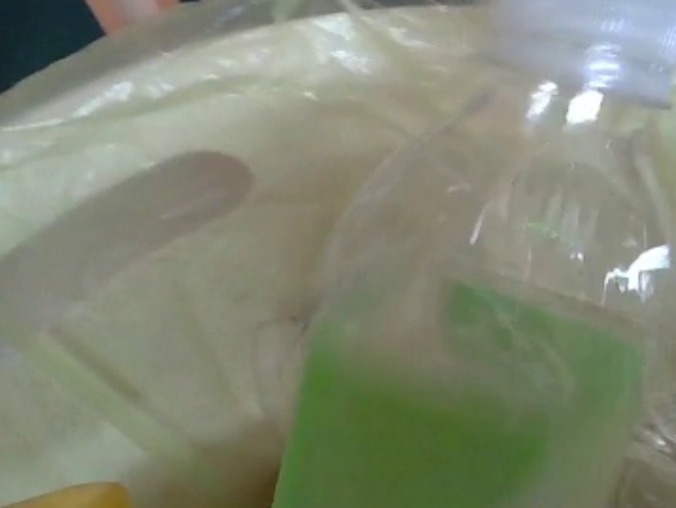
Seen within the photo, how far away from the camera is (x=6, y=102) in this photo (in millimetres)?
158

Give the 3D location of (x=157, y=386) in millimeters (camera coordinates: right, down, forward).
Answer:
(-55, 41, 236)

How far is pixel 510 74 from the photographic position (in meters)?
0.15

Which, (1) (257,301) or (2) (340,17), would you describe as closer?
(2) (340,17)

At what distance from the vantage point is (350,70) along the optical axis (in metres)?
0.16

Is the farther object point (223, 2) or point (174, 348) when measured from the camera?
point (174, 348)

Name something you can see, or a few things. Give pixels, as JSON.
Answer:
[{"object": "blurred green-labelled bottle", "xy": [459, 416]}]

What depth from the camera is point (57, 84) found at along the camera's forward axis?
0.16m

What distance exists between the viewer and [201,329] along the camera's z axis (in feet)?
0.76

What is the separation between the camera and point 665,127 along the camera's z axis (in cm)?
14.9

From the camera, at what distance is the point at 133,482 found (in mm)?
248

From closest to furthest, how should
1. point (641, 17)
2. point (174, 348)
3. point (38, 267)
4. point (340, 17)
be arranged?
1. point (641, 17)
2. point (340, 17)
3. point (38, 267)
4. point (174, 348)

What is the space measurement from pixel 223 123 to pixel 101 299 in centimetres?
6.1

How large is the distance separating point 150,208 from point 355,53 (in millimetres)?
66

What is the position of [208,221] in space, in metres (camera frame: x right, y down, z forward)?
(-0.034, -0.008, 0.200)

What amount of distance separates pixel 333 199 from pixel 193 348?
7.1 cm

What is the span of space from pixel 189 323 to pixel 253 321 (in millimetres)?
21

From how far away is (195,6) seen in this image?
16.1 centimetres
